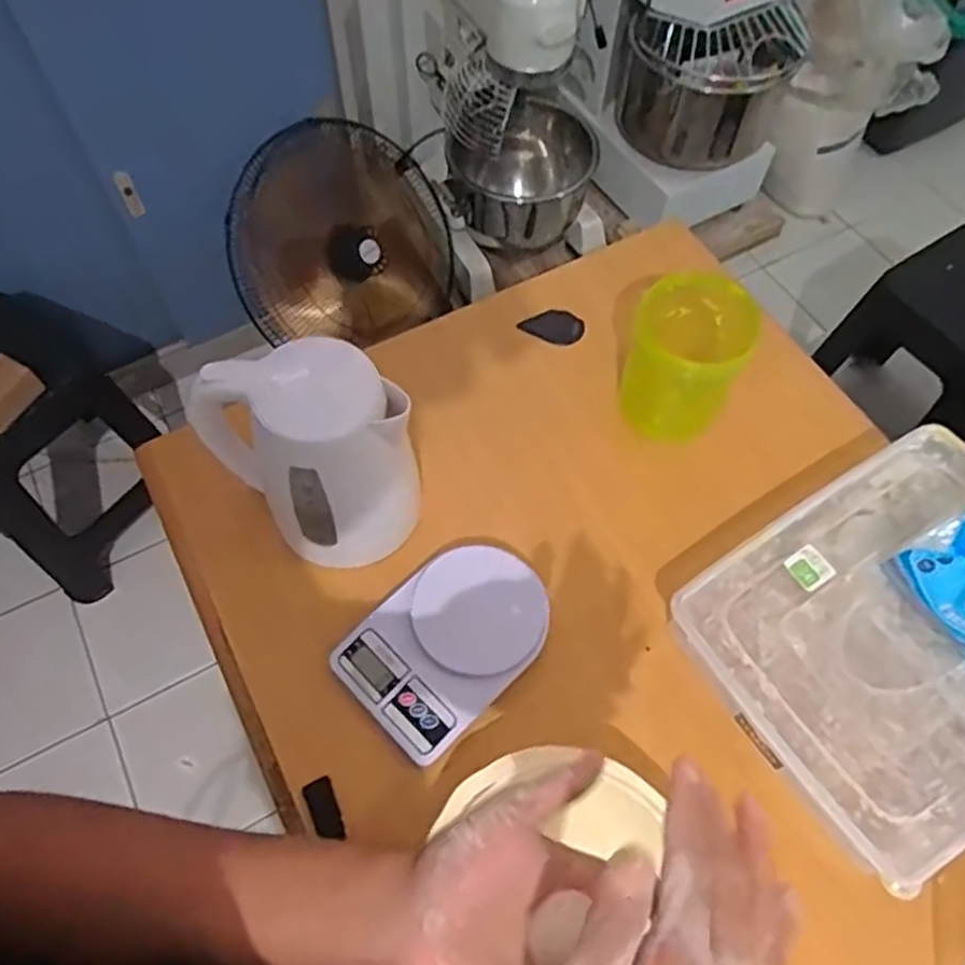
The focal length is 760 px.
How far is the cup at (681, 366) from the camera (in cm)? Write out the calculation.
Opposite edges: (689, 270), (689, 439)
Physical size ≈ 17.7 cm
Size in pixels = 439 - 270 = 169 px
Distance from the camera = focal length * physical size / size in pixels = 760 * 17.7 / 169 = 79.6 cm
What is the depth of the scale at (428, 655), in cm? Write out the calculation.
Opposite edges: (374, 719), (528, 565)
Physical size ≈ 20.6 cm
Size in pixels = sqrt((528 - 374)^2 + (719 - 565)^2) = 218 px
Distance from the camera = focal length * physical size / size in pixels = 760 * 20.6 / 218 = 71.8 cm
